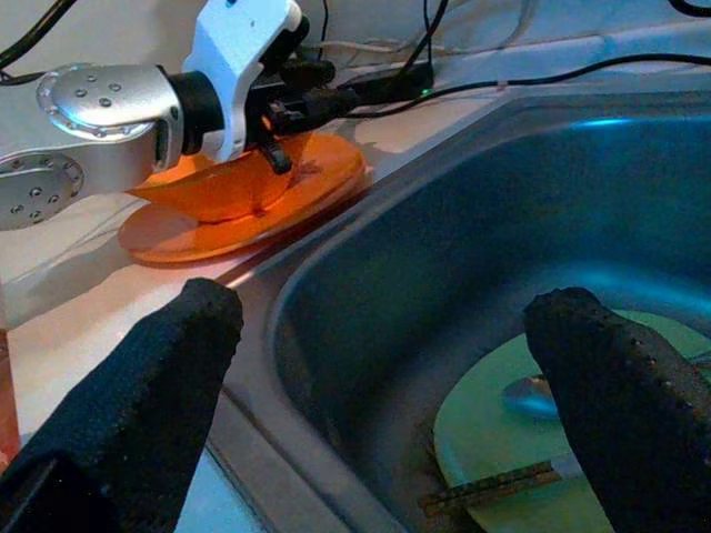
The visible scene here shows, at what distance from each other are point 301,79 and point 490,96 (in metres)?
0.283

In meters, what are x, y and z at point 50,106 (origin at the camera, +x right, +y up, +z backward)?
(-0.151, 0.078, -0.220)

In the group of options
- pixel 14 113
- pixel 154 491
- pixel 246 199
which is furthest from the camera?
pixel 246 199

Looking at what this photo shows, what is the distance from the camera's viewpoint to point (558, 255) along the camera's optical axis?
421mm

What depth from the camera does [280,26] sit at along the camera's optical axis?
23.3 cm

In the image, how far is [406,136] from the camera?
0.464m

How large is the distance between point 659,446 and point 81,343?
320 mm

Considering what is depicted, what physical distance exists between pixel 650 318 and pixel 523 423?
0.145 meters

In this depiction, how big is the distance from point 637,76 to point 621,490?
0.443 metres

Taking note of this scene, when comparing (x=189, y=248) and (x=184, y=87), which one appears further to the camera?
(x=189, y=248)

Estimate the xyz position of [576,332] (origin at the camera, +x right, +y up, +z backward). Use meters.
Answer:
(0.042, -0.013, -0.084)

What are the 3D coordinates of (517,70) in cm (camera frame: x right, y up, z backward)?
(18.0, 21.4, -49.3)

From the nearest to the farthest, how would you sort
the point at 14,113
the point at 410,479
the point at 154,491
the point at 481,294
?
the point at 154,491, the point at 14,113, the point at 410,479, the point at 481,294

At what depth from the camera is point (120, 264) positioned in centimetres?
38.5

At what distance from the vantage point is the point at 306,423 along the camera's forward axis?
186 mm

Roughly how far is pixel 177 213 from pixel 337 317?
20.2 cm

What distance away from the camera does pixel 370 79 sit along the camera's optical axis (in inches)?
23.96

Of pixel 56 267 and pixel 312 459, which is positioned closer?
pixel 312 459

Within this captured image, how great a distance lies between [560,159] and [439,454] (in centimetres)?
26.5

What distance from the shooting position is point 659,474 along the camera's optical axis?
0.213 ft

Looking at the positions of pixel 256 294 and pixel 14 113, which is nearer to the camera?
pixel 14 113

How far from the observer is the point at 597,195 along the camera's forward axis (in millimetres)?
387

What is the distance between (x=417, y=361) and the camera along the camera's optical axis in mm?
379
